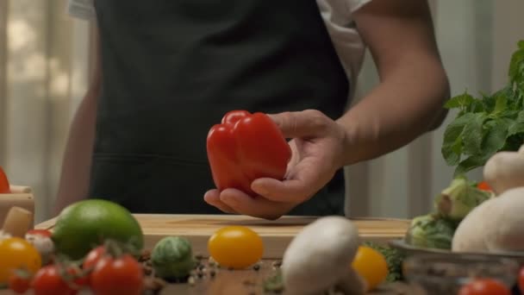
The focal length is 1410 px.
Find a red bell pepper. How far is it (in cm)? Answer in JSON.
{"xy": [246, 150], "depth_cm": 146.6}
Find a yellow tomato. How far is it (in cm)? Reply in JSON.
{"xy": [235, 247], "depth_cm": 111.2}
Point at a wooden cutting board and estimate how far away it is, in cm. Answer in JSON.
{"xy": [264, 227], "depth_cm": 135.6}
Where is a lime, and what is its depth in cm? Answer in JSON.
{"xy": [94, 227], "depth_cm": 104.2}
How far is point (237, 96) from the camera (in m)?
1.672
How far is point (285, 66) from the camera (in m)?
1.679
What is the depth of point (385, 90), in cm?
164.1
